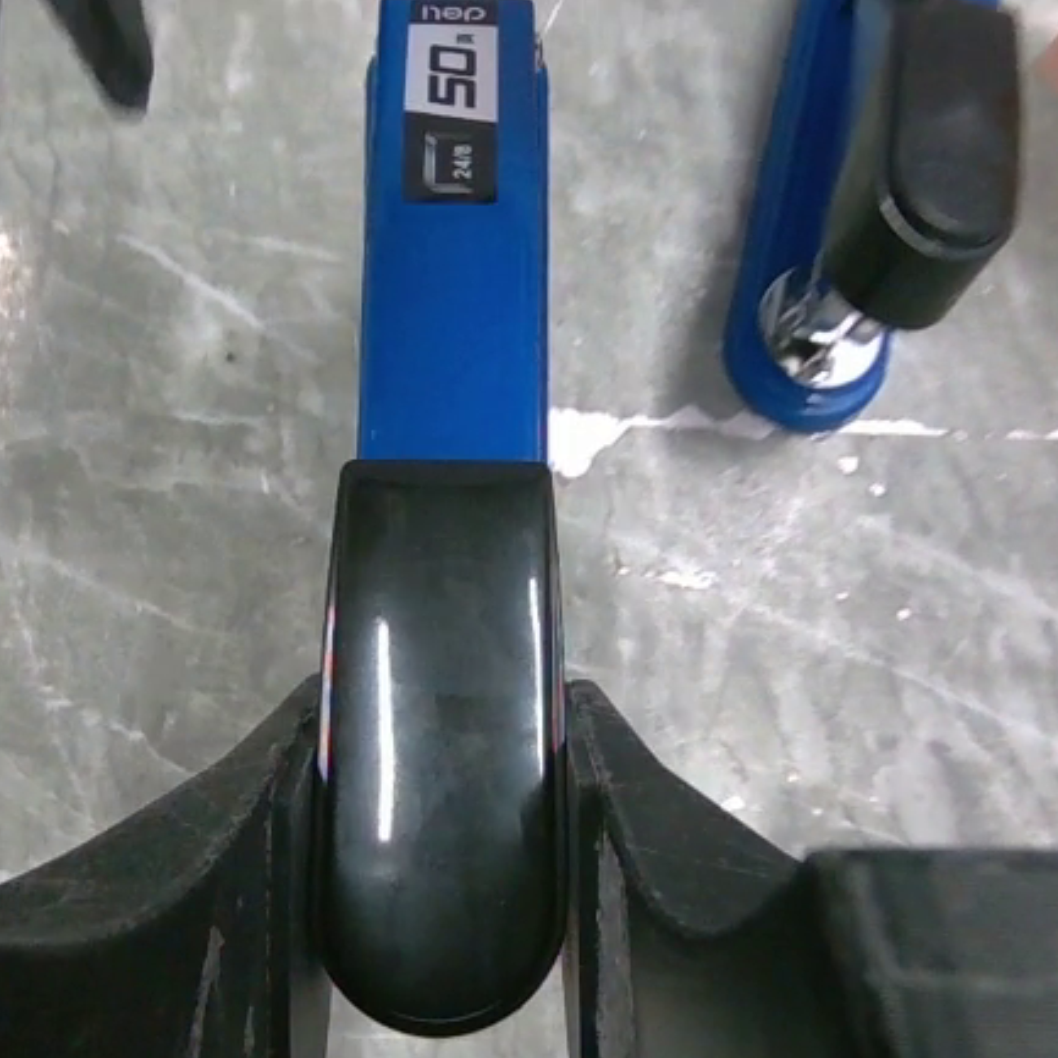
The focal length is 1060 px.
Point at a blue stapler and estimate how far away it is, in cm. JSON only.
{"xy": [453, 287], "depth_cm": 13.8}
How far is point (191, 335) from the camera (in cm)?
23.0
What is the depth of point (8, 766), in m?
0.209
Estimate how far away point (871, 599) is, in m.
0.236
